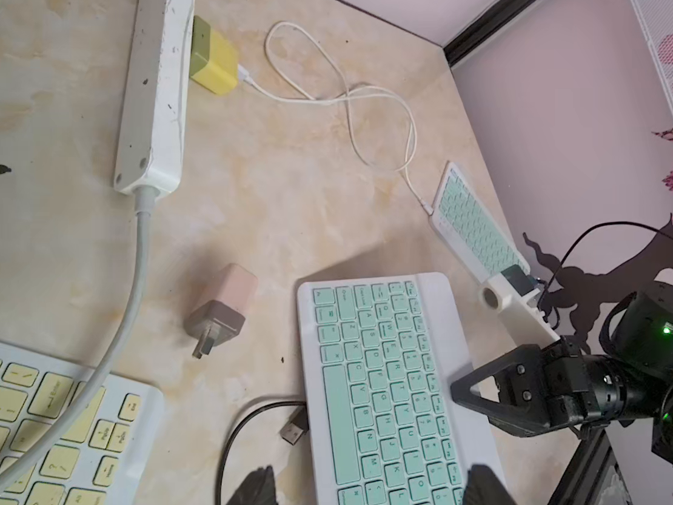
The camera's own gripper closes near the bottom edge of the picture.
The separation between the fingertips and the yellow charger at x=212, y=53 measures 351 millimetres.
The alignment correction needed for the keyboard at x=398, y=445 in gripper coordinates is 27 millimetres to the right and 179 millimetres down.
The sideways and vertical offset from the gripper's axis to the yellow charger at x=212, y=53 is 128 millimetres to the left and 80 millimetres up.
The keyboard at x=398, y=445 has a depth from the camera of 323 millimetres.
